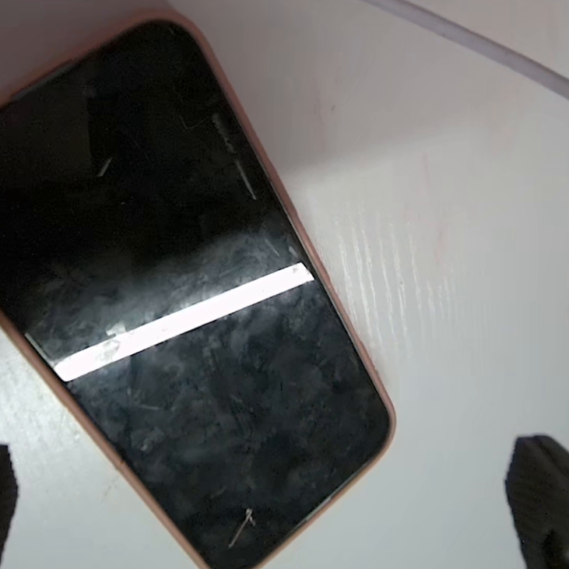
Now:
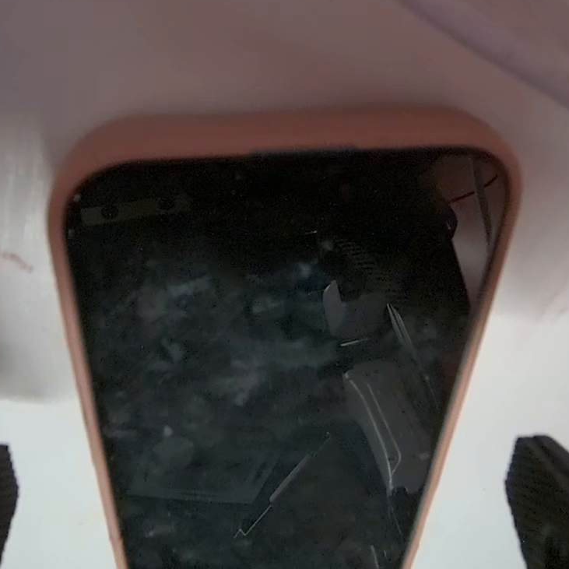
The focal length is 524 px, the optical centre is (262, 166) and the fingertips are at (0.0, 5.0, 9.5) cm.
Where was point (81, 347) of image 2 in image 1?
[10, 324]
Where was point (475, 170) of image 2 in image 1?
[167, 34]
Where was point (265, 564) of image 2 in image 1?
[258, 430]
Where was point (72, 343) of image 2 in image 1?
[1, 322]
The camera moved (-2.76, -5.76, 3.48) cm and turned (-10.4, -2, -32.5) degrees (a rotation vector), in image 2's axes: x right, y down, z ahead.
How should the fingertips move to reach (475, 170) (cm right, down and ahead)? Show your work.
Same point in image 1: (167, 34)
Lens distortion: small
With the camera's turn undone = (167, 34) rotated by (10.4, 2, 32.5) degrees = (298, -96)
Parallax in y = -96 - 170 = -266 px
Pixels from centre = -96 - 166 = -262 px
Depth = (focal length * move down - pixels from centre * move ahead) / parallax = (524 * (-5.76) - (-262) * 3.48) / (-266) = (-3018.24 - (-911.76)) / (-266) = -2106.48 / (-266) = 7.9 cm
Right of the camera = (x - centre x) * depth / focal length = (475 - 262) * 7.9 / 524 = 3.2 cm
Down from the camera = (y - centre y) * depth / focal length = (170 - 166) * 7.9 / 524 = 0.1 cm
From the fingertips = (right, down, depth) - fingertips = (3.2, 0.1, 7.9) - (0.0, 5.0, 9.5) = (3.2, -4.9, -1.6) cm
Between the fingers? no
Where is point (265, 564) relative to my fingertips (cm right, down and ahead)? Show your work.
Same point in image 1: (258, 430)
Lens distortion: small
With the camera's turn undone = (258, 430) rotated by (10.4, 2, 32.5) degrees = (169, 289)
Parallax in y = 289 - 564 = -275 px
Pixels from centre = 289 - 166 = 123 px
Depth = (focal length * move down - pixels from centre * move ahead) / parallax = (524 * (-5.76) - 123 * 3.48) / (-275) = (-3018.24 - 428.04) / (-275) = -3446.28 / (-275) = 12.5 cm
Right of the camera ≈ 0.1 cm
Down from the camera ≈ 8.9 cm
From the fingertips = (right, down, depth) - fingertips = (0.1, 8.9, 12.5) - (0.0, 5.0, 9.5) = (0.1, 3.9, 3.0) cm
Between the fingers? no
